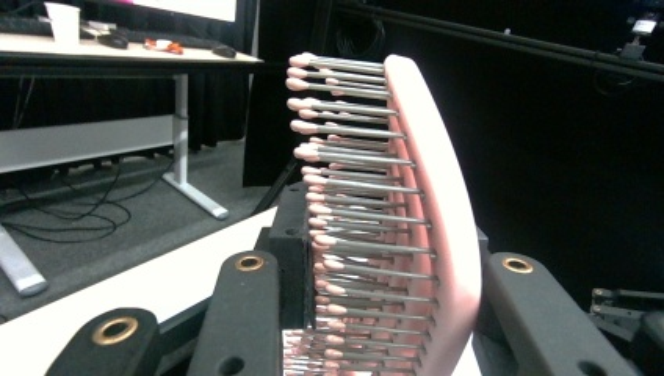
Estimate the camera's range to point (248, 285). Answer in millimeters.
64mm
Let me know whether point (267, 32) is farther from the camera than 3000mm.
No
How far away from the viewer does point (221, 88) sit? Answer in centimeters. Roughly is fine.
208cm
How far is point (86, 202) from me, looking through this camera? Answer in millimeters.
1491mm
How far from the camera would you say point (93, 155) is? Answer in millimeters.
1398mm
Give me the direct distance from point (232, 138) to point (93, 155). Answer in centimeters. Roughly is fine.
101cm
